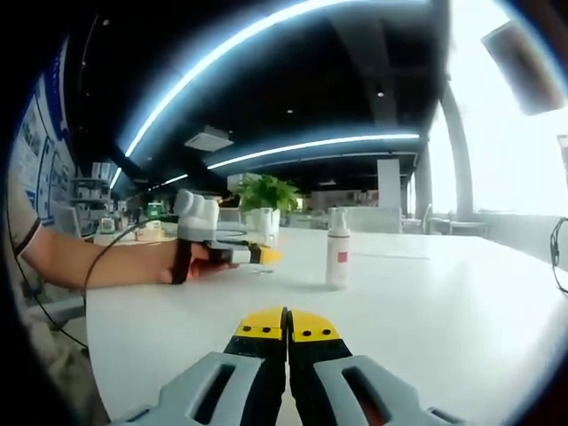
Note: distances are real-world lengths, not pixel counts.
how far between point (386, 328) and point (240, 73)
Roughly 2721 mm
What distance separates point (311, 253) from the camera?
Roughly 543 mm
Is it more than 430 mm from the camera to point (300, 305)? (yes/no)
No
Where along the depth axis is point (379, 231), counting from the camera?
Roughly 1076 mm
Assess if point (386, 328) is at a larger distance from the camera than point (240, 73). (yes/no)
No
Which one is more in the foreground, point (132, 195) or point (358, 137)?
Point (358, 137)
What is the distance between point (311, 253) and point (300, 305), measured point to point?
Roughly 326 mm
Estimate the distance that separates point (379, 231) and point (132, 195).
Roughly 5918 mm
